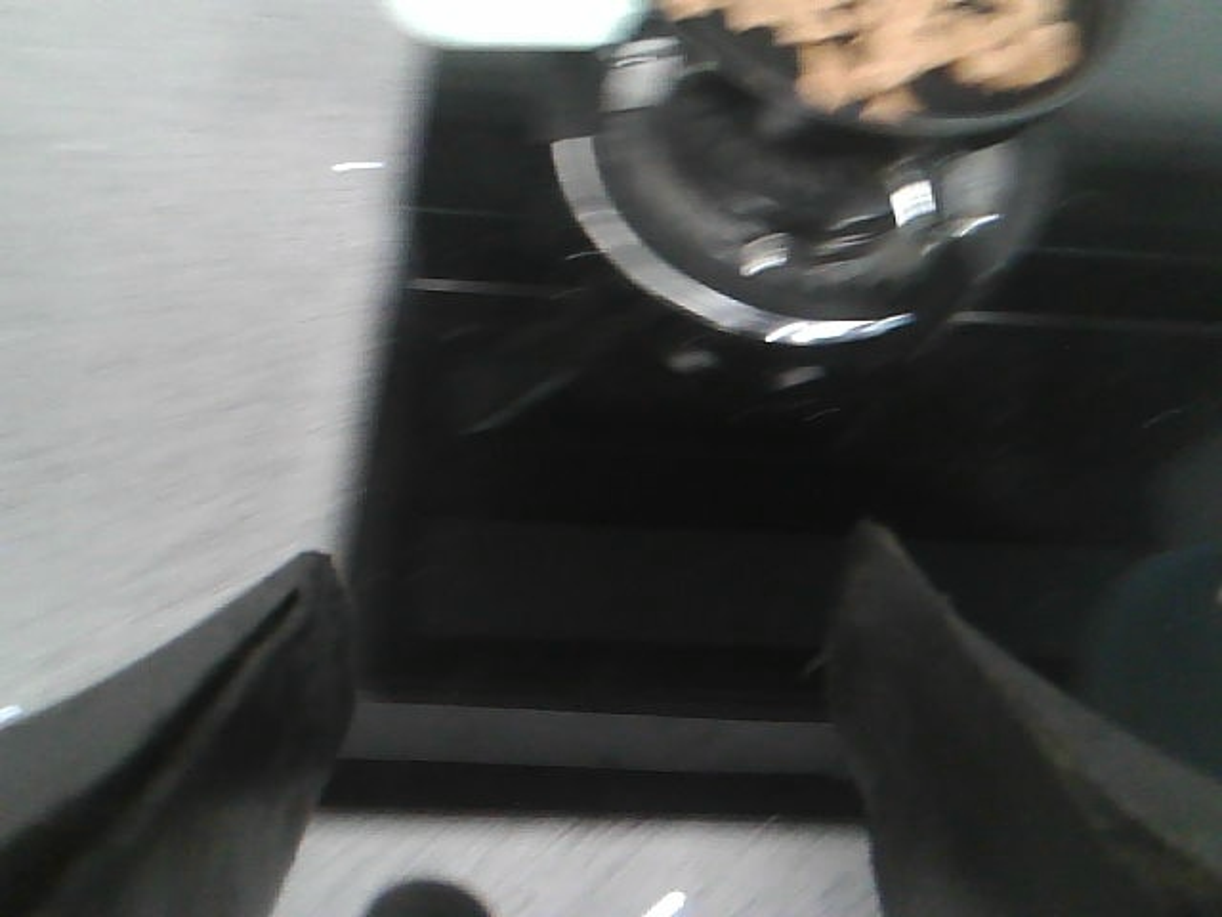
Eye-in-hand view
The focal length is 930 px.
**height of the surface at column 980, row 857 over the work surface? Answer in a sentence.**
It's 19.1 cm up.

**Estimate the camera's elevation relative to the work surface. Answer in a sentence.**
The camera is at 27.8 cm.

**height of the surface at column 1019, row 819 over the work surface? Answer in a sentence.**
It's 19.8 cm up.

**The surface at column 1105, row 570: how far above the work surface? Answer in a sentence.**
It's 0.0 cm up.

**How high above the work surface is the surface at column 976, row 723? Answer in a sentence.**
Its height is 19.3 cm.

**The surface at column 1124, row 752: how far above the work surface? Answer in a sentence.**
It's 20.4 cm up.

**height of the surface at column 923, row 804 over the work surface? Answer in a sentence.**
Its height is 18.2 cm.

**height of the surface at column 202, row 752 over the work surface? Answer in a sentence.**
It's 19.3 cm up.

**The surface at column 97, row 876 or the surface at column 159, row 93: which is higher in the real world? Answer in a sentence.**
It's the surface at column 97, row 876.

